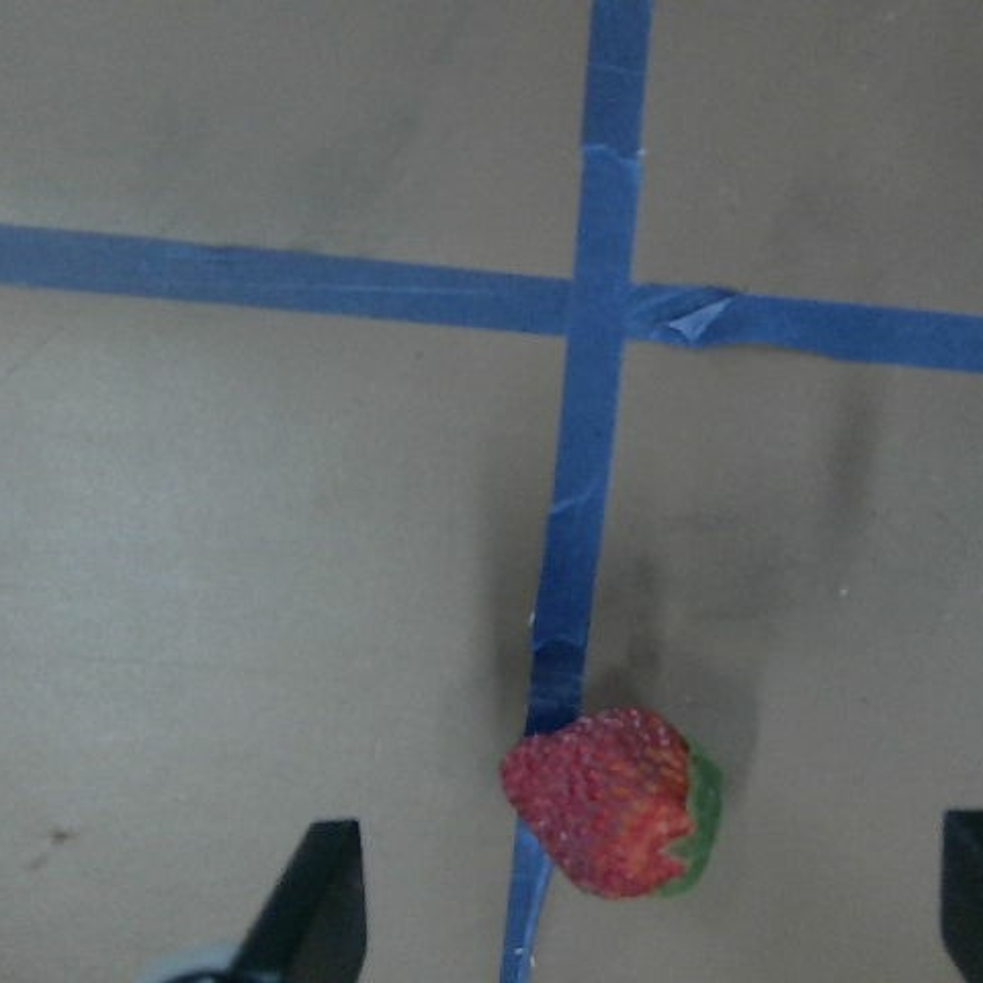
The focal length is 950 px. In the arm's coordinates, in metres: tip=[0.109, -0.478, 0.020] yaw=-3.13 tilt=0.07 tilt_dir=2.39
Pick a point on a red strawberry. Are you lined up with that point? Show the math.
Red strawberry: pixel (615, 793)
Going straight down, the gripper lands at: (646, 836)
Offset right in the picture ≈ -0.005 m
Offset up in the picture ≈ 0.007 m
Picture right, in the arm's axes = (cos(yaw), sin(yaw)) = (cos(-3.13), sin(-3.13)) = (-1.000, -0.012)
Picture up, in the arm's axes = (-sin(yaw), cos(yaw)) = (0.012, -1.000)
Move = offset right × picture right + offset up × picture up = -0.005 × (-1.000, -0.012) + 0.007 × (0.012, -1.000) = (0.005, -0.007) m
Goal = tip + move = (0.109, -0.478) + (0.005, -0.007) = (0.114, -0.485) m
Length of the move = √(0.005² + (-0.007)²) = 0.009 m
Lined up (within 0.02 m)? 0.009 < 0.02, so yes
